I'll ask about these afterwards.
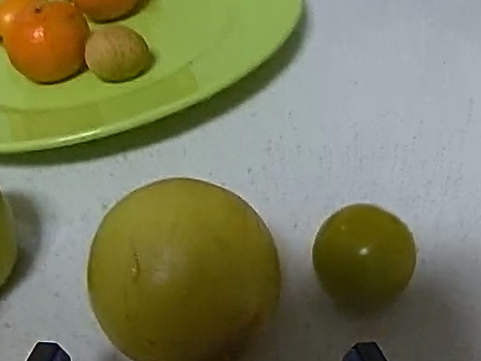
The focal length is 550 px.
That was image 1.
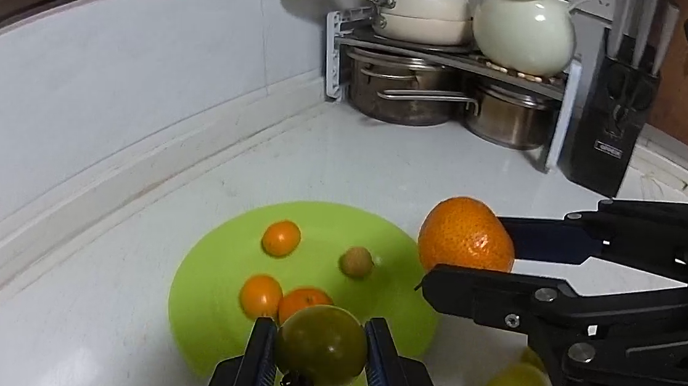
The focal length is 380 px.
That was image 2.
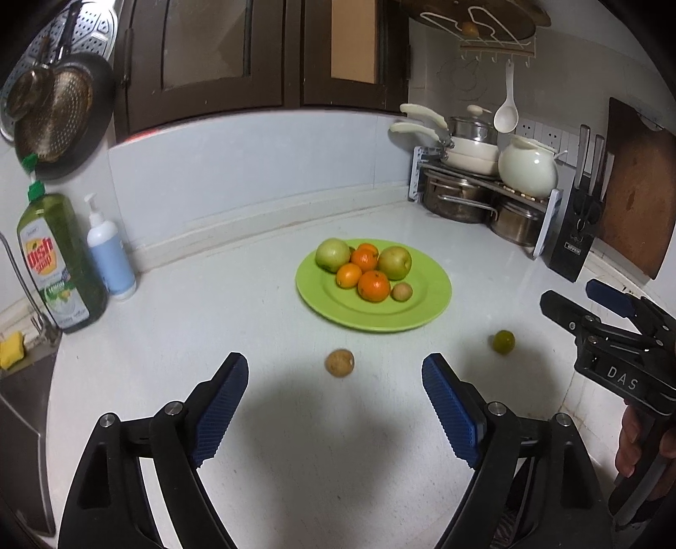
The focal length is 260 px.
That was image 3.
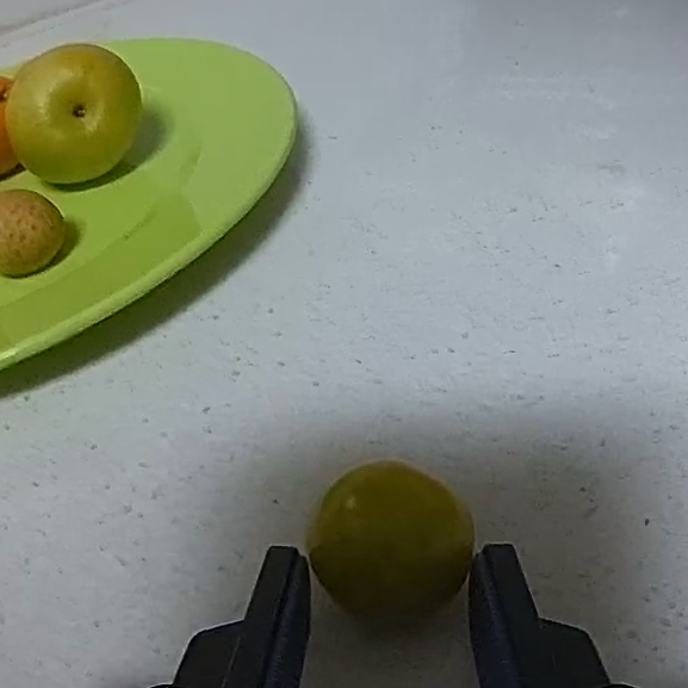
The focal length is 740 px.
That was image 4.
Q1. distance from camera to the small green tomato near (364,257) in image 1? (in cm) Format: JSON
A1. {"value_cm": 14.2}

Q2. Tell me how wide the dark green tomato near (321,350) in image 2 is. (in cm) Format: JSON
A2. {"value_cm": 2.7}

